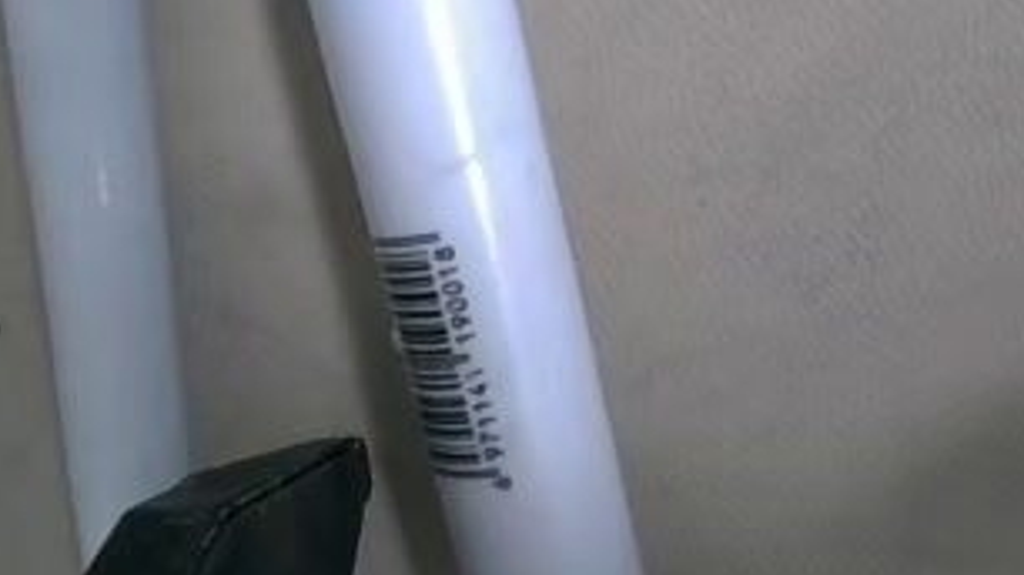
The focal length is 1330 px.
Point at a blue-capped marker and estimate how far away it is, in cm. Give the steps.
Position in the image: (506, 516)
Edge pixels: (443, 503), (619, 459)
Size in pixels = √((619 - 443)² + (503 - 459)²) = 181 px
Actual size ≈ 1.4 cm
Depth = focal length · actual size / size in pixels = 1330 · 1.4 / 181 = 10.3 cm
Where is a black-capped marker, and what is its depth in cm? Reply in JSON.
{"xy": [78, 232], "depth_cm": 9.1}
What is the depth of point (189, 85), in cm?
9.9
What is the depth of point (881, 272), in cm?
10.2
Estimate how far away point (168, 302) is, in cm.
9.8
